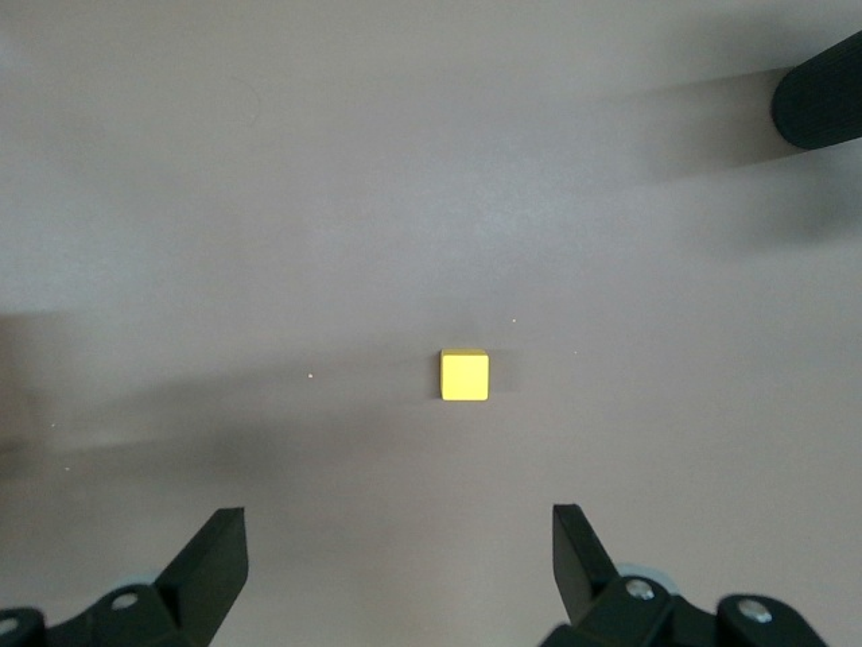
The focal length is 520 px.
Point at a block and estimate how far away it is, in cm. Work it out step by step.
Position in the image: (463, 375)
Endpoints: (464, 349), (464, 401)
Size in the image = 401 - 349 = 52 px
Physical size: about 5.6 cm
Depth = focal length * physical size / size in the image = 520 * 5.6 / 52 = 56.0 cm
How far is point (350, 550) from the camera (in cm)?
63.3
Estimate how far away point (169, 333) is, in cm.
60.0
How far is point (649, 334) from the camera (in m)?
0.61
